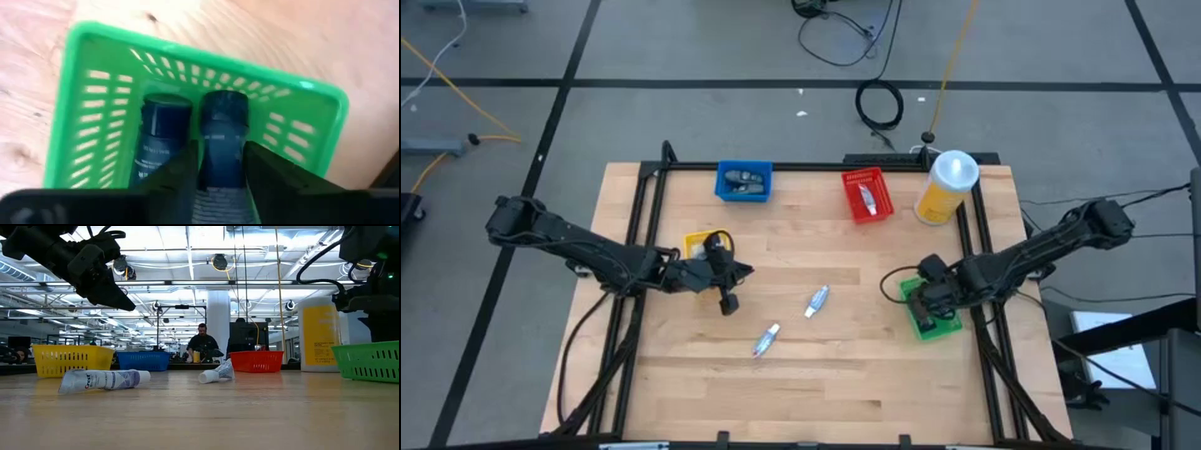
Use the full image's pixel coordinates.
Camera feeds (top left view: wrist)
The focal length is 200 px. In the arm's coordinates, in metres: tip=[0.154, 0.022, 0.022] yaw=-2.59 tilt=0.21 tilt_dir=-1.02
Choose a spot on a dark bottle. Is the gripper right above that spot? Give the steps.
Dark bottle: pixel (222, 146)
Spot straight below the gripper: (220, 149)
Offset right in the picture ≈ -0.001 m
Offset up in the picture ≈ 0.008 m
Picture right, in the arm's axes = (cos(yaw), sin(yaw)) = (cos(-2.59), sin(-2.59)) = (-0.852, -0.524)
Picture up, in the arm's axes = (-sin(yaw), cos(yaw)) = (0.524, -0.852)
Move = offset right × picture right + offset up × picture up = -0.001 × (-0.852, -0.524) + 0.008 × (0.524, -0.852) = (0.005, -0.006) m
Target = tip + move = (0.154, 0.022) + (0.005, -0.006) = (0.159, 0.016) m
Length of the move = √(0.005² + (-0.006)²) = 0.008 m
Lined up (within 0.02 m)? 0.008 < 0.02, so yes
